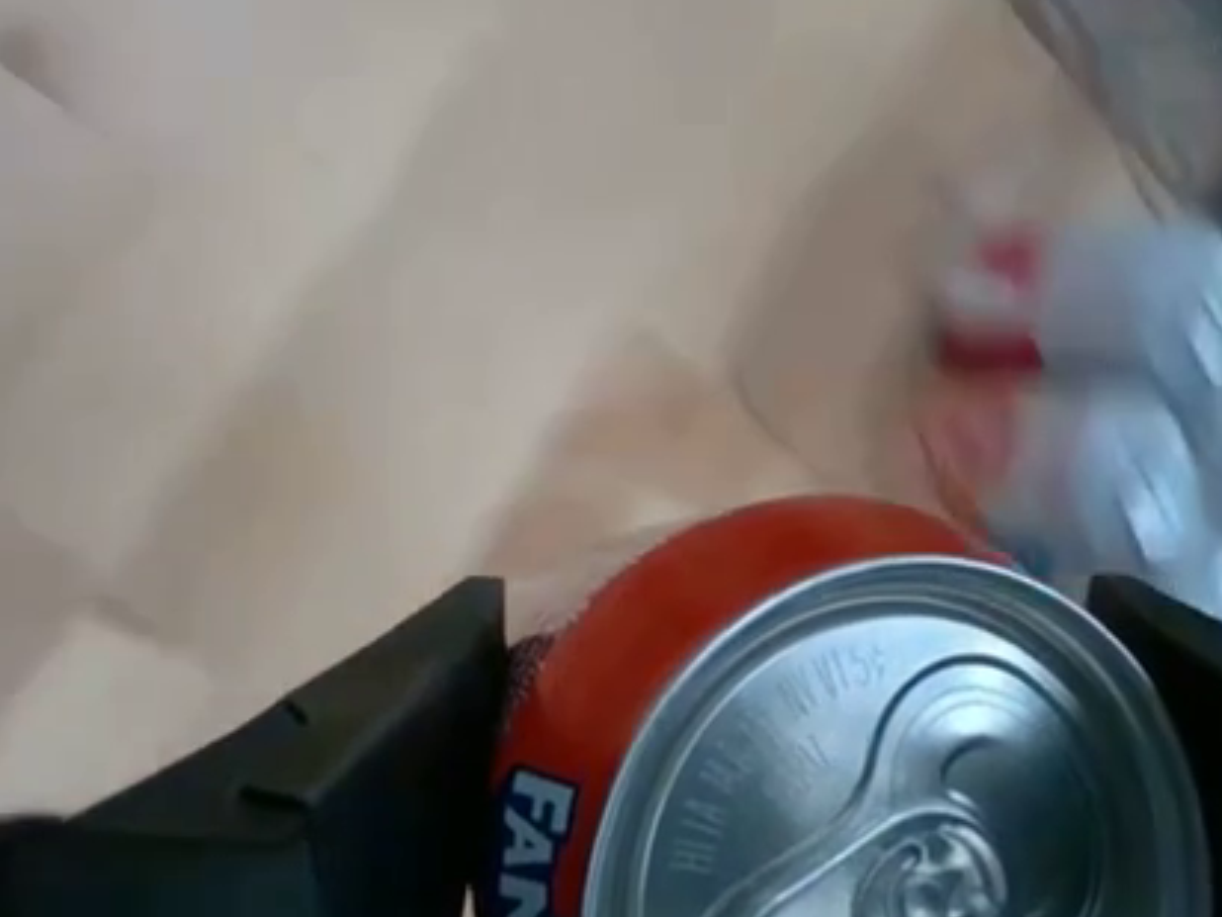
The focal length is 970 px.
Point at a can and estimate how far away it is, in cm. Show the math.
Location: (849, 790)
Opposite edges: (501, 750), (1178, 746)
Apparent size = sqrt((1178 - 501)^2 + (750 - 746)^2) = 677 px
Real size ≈ 6.2 cm
Depth = focal length * real size / apparent size = 970 * 6.2 / 677 = 8.9 cm
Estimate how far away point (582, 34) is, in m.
0.33
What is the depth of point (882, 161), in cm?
41.7
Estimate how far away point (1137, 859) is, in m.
0.09
